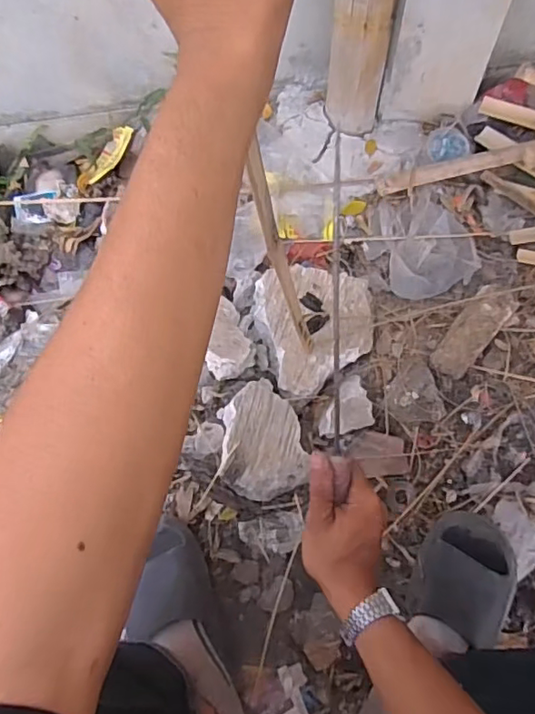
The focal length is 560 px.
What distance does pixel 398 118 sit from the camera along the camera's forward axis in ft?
3.383

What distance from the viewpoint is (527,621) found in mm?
734

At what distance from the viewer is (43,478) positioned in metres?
0.211

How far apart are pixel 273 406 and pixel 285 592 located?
250 mm

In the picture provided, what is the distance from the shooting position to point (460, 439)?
2.658 feet

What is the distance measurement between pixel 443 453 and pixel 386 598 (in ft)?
1.222

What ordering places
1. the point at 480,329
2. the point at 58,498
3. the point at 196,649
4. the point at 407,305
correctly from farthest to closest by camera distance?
the point at 407,305, the point at 480,329, the point at 196,649, the point at 58,498

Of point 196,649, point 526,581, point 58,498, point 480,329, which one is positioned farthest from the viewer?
point 480,329

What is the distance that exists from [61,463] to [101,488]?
0.019 m

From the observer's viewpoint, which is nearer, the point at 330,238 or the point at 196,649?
the point at 196,649

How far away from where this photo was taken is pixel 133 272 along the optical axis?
0.226m

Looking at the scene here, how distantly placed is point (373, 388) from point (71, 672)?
0.703 m

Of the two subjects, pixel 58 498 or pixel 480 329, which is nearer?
pixel 58 498

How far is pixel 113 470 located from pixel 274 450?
57.0 cm

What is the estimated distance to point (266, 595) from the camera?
75.8cm

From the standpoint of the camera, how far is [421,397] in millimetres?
834

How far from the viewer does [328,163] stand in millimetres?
987

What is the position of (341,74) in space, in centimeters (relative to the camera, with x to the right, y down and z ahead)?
(12.2, -46.2, 91.0)

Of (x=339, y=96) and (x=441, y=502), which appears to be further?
(x=339, y=96)

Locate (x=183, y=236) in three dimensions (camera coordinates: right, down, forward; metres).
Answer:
(-0.035, -0.050, 0.230)

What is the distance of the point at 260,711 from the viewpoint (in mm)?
694

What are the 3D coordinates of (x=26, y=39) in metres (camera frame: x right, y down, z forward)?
(-0.381, -0.503, 0.873)

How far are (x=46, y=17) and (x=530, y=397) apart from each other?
94.0 cm
